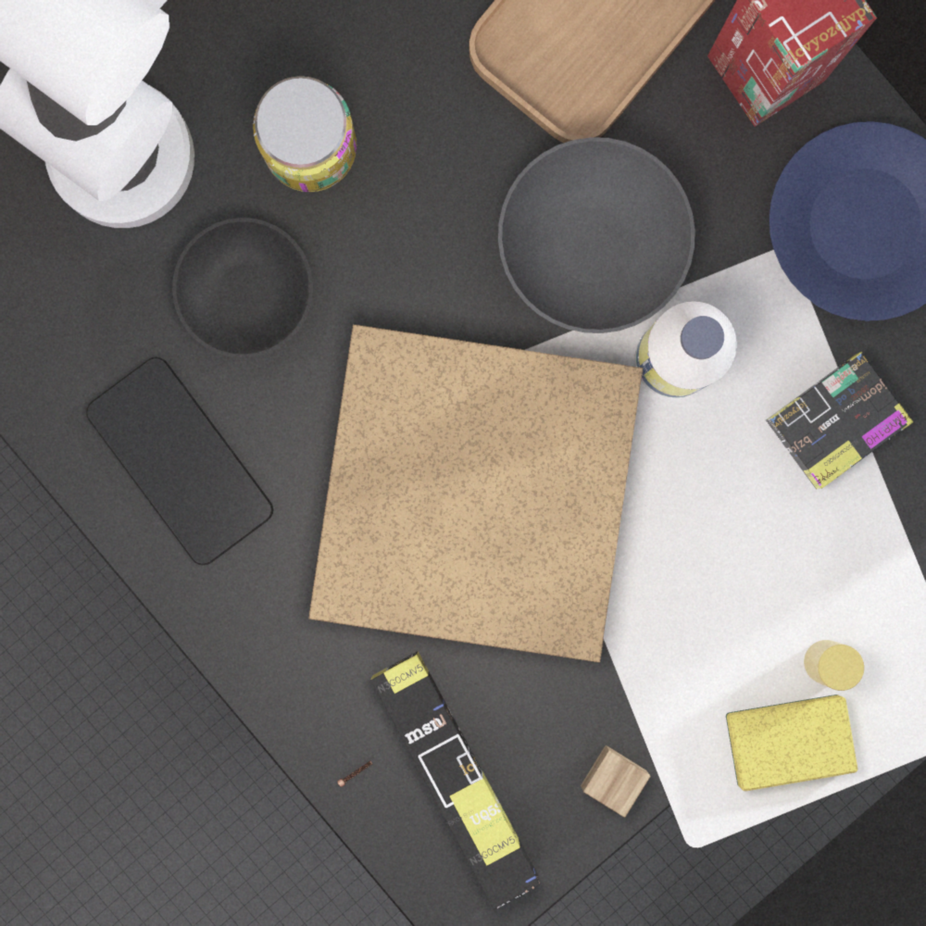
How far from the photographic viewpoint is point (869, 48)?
2079 mm

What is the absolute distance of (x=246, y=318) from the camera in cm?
160.6

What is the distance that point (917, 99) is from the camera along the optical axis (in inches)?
81.38

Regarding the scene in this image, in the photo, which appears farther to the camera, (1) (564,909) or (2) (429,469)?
(1) (564,909)

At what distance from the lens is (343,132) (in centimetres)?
151.4

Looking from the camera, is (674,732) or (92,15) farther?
(674,732)

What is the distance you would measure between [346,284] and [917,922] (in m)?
0.891

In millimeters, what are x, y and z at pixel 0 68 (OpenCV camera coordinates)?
(-371, -316, 1616)

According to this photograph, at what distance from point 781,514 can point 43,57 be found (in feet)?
2.261

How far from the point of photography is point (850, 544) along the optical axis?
5.267 ft

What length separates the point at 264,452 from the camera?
5.272ft

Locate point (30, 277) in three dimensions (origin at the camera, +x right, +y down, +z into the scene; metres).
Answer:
(-0.347, -0.149, 1.611)

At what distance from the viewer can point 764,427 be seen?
1.608 metres

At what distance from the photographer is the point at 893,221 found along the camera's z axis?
63.35 inches

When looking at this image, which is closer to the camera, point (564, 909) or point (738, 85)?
point (738, 85)

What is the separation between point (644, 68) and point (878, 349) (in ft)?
0.961

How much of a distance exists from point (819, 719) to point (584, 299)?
1.244 feet
